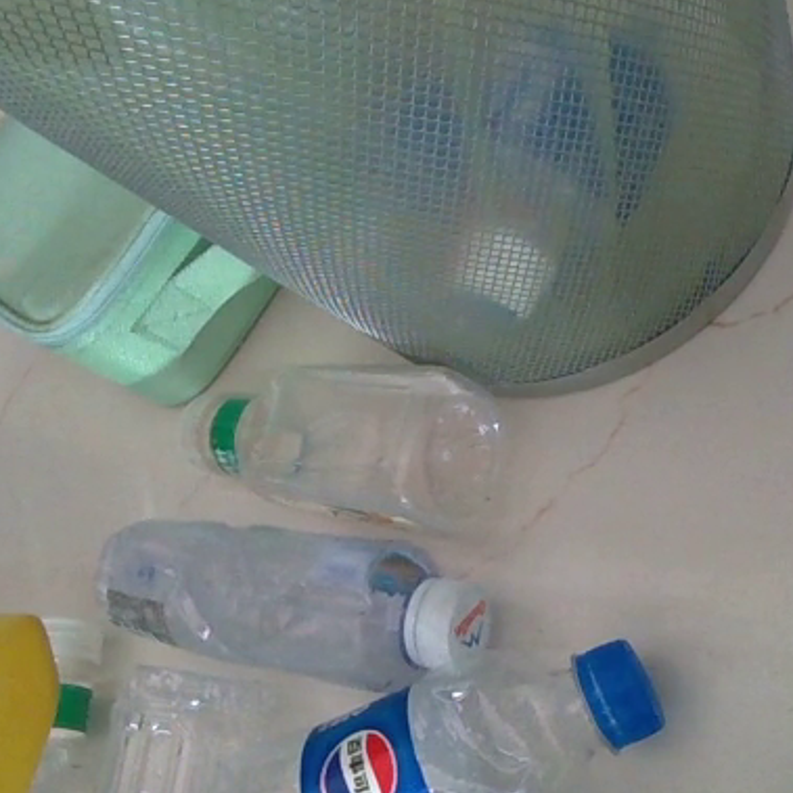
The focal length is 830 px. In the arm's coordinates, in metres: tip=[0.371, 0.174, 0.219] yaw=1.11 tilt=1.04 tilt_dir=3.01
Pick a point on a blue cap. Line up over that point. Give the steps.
Blue cap: pixel (626, 712)
Spot straight below the gripper: (773, 747)
Gap right in the picture ≈ -0.037 m
Gap up in the picture ≈ 0.009 m
Picture right, in the arm's axes = (cos(yaw), sin(yaw)) = (cos(1.11), sin(1.11)) = (0.445, 0.896)
Picture up, in the arm's axes = (-sin(yaw), cos(yaw)) = (-0.896, 0.445)
Move = gap right × picture right + gap up × picture up = -0.037 × (0.445, 0.896) + 0.009 × (-0.896, 0.445) = (-0.025, -0.029) m
Target = tip + move = (0.371, 0.174) + (-0.025, -0.029) = (0.346, 0.145) m
Distance to move = √((-0.025)² + (-0.029)²) = 0.038 m
Already lined up (within 0.02 m)? 0.038 ≥ 0.02, so no
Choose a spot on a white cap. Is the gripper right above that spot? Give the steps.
White cap: pixel (448, 618)
Spot straight below the gripper: (773, 747)
Gap right in the picture ≈ -0.092 m
Gap up in the picture ≈ 0.040 m
Picture right, in the arm's axes = (cos(yaw), sin(yaw)) = (cos(1.11), sin(1.11)) = (0.445, 0.896)
Picture up, in the arm's axes = (-sin(yaw), cos(yaw)) = (-0.896, 0.445)
Move = gap right × picture right + gap up × picture up = -0.092 × (0.445, 0.896) + 0.040 × (-0.896, 0.445) = (-0.077, -0.065) m
Target = tip + move = (0.371, 0.174) + (-0.077, -0.065) = (0.294, 0.109) m
Distance to move = √((-0.077)² + (-0.065)²) = 0.101 m
Lined up (within 0.02 m)? 0.101 ≥ 0.02, so no
